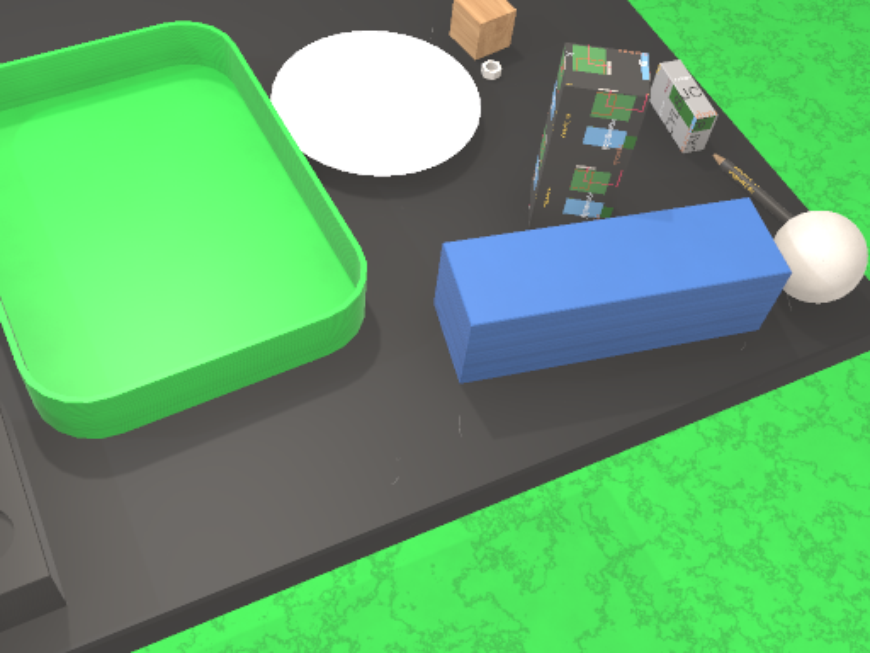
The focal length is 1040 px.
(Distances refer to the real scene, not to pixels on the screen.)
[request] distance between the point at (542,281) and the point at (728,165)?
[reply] 21.6 cm.
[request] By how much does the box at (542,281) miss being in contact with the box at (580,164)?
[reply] 2.9 cm.
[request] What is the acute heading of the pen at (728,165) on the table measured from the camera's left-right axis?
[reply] 54°.
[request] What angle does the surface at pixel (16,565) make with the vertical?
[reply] 90°.
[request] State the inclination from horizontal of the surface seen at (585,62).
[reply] 0°.
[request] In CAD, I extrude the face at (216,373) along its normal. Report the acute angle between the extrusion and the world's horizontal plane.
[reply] 0°.
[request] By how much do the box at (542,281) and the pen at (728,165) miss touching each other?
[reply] 5.7 cm.
